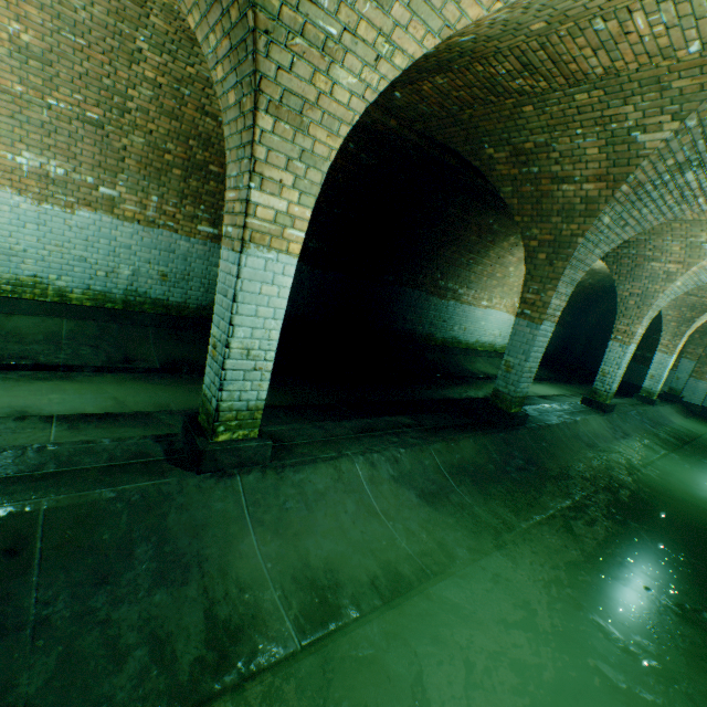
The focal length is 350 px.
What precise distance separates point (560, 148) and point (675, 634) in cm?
538

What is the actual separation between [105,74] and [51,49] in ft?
1.92

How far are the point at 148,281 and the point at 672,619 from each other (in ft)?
28.0

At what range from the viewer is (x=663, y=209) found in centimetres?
519

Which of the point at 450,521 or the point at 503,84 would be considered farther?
the point at 503,84

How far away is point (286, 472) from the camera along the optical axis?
10.7ft

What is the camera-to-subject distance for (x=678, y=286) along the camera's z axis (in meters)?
8.33

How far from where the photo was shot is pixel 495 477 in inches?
187

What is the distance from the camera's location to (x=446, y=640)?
254 cm

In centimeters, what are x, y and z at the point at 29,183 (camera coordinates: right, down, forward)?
(-490, -257, 535)

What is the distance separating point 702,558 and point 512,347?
3550mm

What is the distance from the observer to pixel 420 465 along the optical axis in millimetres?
4227

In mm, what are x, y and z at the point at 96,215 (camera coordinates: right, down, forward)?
(-4311, -2309, 5934)

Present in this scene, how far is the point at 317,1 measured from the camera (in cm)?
209

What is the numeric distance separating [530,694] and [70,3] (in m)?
8.13

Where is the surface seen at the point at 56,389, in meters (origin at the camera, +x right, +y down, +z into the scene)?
(-3.87, 0.47, 4.62)

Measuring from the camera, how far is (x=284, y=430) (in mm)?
3998

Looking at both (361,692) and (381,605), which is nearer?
(361,692)

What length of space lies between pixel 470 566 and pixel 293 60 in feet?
14.0

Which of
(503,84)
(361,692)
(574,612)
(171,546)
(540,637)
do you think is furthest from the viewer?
(503,84)

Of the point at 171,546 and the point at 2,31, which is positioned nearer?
the point at 171,546

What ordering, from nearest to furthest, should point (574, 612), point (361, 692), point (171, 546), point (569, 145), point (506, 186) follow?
point (361, 692), point (171, 546), point (574, 612), point (569, 145), point (506, 186)

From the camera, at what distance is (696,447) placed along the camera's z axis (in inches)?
393
